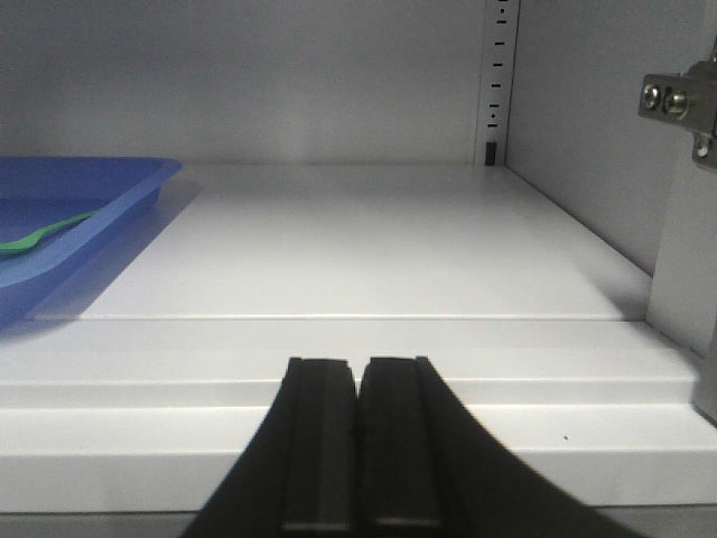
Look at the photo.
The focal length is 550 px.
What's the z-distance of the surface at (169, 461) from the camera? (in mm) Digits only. 177
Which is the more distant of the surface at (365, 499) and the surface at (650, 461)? surface at (650, 461)
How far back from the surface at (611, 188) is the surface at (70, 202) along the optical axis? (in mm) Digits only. 78
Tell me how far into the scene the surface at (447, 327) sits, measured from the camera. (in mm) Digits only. 245
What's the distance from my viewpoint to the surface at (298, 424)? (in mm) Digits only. 95
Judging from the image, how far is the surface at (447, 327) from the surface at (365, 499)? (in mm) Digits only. 169
